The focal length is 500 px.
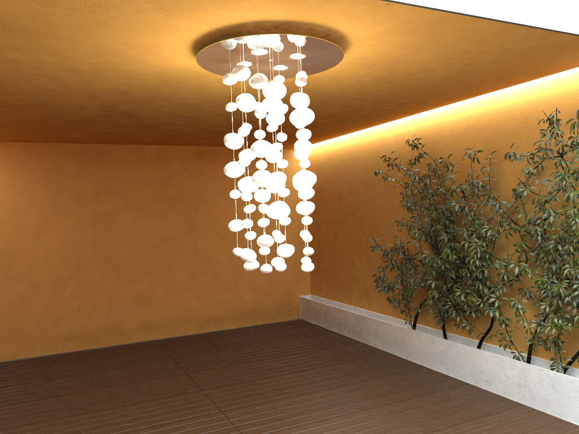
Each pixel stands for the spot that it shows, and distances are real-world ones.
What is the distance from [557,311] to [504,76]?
2117 millimetres

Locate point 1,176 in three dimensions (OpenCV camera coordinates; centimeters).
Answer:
(-393, -56, 686)

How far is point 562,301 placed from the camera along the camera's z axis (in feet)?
13.9

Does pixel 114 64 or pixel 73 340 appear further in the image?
pixel 73 340

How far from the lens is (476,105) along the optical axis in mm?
5350

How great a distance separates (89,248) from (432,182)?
490 cm

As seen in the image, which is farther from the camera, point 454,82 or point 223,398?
point 223,398

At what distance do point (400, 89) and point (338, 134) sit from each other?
2729 mm

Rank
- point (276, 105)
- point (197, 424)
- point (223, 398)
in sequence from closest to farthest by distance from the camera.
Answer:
point (276, 105) → point (197, 424) → point (223, 398)

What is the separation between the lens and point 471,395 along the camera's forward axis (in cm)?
492

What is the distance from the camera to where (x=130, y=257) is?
7.58 meters

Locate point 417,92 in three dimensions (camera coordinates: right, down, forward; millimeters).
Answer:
(1246, -1213, 4879)

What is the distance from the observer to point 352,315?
7251 mm

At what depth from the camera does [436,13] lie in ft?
9.51

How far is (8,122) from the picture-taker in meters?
5.55

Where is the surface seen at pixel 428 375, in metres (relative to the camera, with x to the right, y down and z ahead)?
(1.54, 1.76, 5.56)

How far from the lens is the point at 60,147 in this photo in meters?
7.17

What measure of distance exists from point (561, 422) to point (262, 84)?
3.73m

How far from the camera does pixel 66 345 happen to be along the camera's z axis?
719 centimetres

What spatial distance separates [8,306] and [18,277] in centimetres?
42

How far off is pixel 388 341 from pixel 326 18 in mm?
4649

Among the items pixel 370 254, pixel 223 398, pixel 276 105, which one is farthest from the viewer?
pixel 370 254

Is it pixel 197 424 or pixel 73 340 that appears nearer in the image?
pixel 197 424
